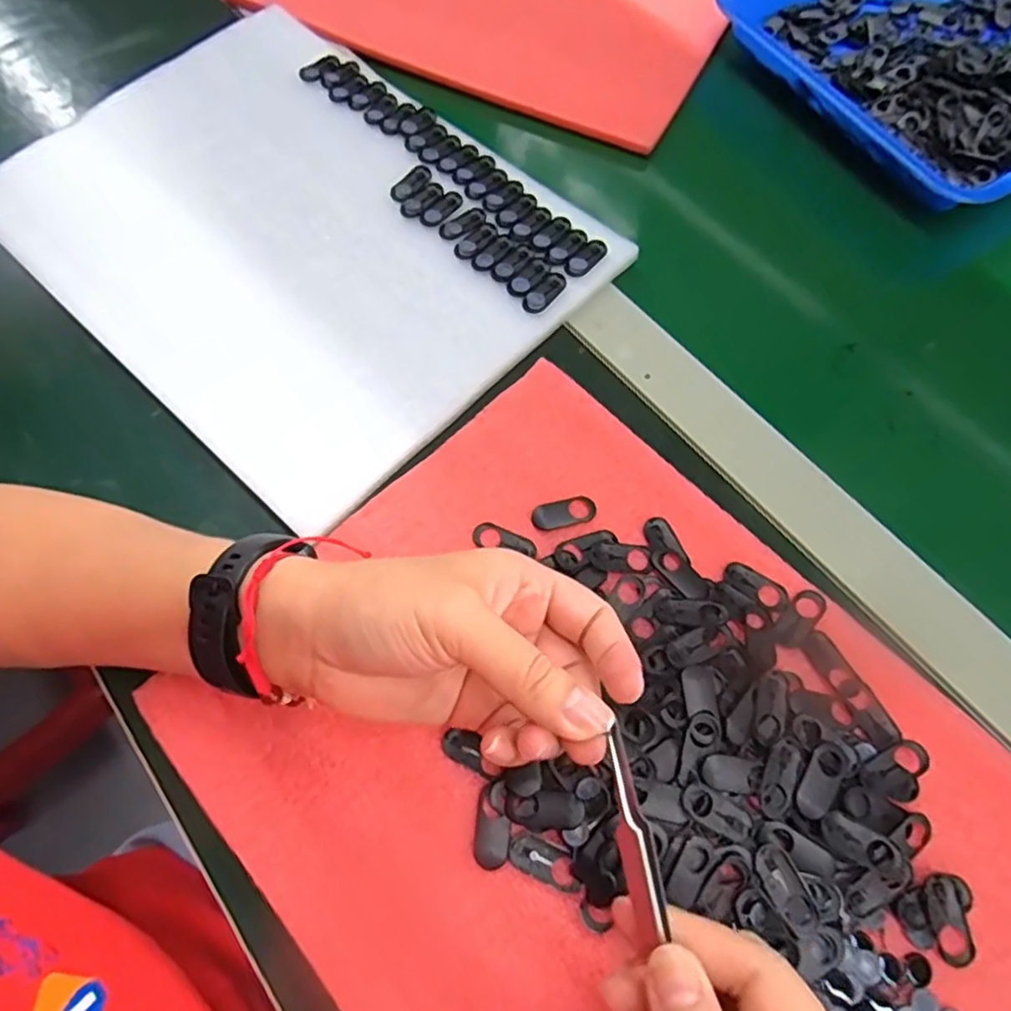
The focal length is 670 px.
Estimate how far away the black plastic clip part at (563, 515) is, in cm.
33.4
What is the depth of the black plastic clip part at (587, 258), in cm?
39.6
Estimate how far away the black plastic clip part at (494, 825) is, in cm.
27.5
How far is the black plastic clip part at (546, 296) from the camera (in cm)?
38.4
